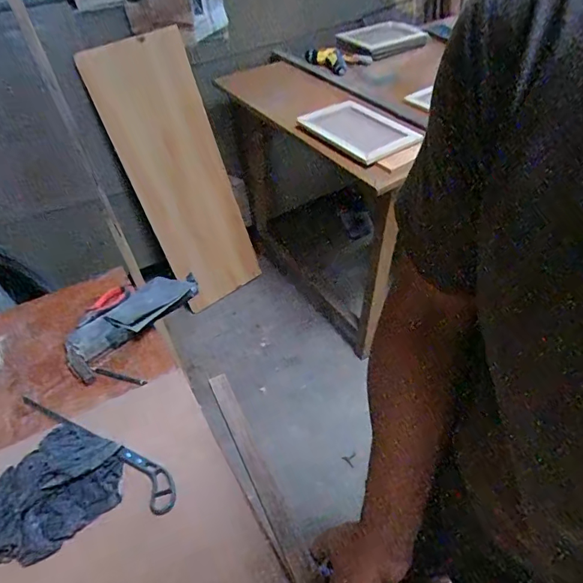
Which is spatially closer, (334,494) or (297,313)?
(334,494)

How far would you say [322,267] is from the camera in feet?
5.904

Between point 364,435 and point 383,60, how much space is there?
1405 millimetres

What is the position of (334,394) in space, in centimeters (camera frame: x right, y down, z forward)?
(15.9, 38.2, 163.9)

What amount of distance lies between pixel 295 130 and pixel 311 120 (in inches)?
2.31

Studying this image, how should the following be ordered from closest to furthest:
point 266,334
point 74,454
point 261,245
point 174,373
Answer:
point 74,454 < point 174,373 < point 266,334 < point 261,245

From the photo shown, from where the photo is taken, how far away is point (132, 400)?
0.726m

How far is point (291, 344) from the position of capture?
1.698 metres

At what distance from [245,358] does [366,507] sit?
3.870ft

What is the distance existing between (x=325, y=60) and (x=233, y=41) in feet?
1.222

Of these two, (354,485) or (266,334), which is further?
(266,334)

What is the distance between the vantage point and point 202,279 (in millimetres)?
1959

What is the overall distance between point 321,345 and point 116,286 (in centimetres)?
98.9

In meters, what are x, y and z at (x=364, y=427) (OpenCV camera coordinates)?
(0.258, 0.479, 1.551)

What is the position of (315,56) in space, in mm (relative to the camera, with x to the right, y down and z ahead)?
(89, -879, 1652)

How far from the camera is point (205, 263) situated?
1.936 meters

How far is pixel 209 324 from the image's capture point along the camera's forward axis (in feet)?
5.339

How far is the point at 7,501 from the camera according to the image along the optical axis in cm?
55.8

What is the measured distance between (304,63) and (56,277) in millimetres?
1169

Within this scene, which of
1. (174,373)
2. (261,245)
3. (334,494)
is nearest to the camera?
(174,373)

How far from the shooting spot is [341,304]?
185.0 cm

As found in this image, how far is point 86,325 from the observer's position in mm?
822

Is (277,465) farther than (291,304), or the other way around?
(291,304)
